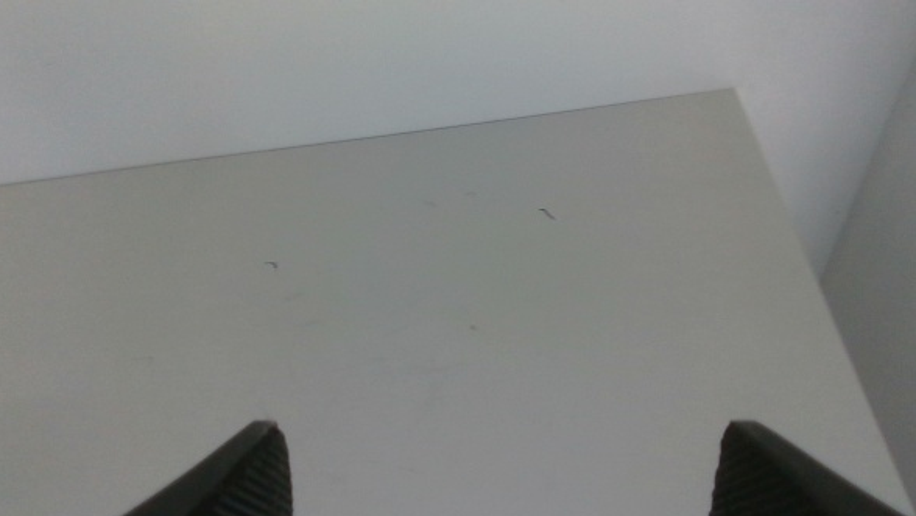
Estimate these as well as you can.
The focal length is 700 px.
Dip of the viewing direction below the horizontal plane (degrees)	49
